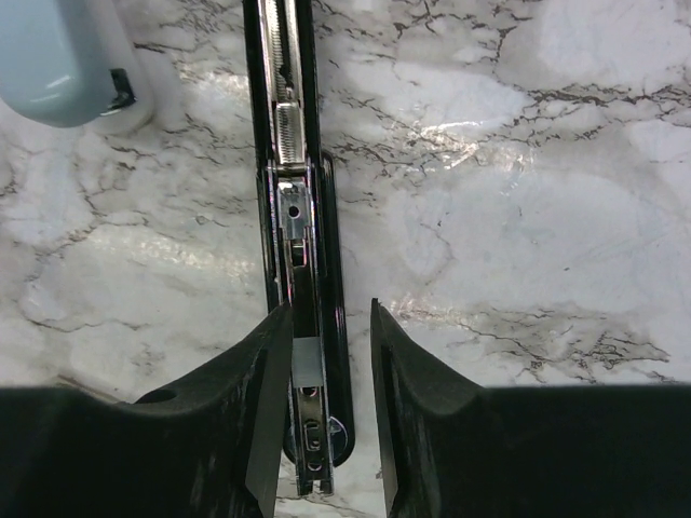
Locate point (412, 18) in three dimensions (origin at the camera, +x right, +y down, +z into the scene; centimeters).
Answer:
(2.5, -9.5, 16.6)

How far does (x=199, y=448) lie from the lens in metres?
0.057

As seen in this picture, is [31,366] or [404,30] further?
[31,366]

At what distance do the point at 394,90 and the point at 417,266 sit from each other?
75 mm

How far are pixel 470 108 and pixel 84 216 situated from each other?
6.67 inches

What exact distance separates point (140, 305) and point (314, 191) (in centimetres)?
10.0

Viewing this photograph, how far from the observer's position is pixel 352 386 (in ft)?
0.673

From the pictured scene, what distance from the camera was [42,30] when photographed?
0.118 metres

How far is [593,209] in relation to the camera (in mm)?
188

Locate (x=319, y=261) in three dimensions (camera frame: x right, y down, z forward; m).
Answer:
(-0.011, 0.000, 0.163)

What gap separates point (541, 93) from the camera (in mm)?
174

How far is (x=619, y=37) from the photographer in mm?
170

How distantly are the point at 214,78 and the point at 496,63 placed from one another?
114 millimetres

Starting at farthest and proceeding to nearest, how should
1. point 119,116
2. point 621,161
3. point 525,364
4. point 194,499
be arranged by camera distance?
1. point 525,364
2. point 621,161
3. point 119,116
4. point 194,499

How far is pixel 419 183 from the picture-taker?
18.2 cm

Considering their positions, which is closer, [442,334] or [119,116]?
[119,116]

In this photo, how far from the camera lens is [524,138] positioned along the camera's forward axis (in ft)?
0.587

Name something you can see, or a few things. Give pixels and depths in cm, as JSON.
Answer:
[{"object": "stapler", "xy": [54, 55], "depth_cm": 11.9}, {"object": "staples", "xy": [308, 362], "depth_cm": 16.7}]
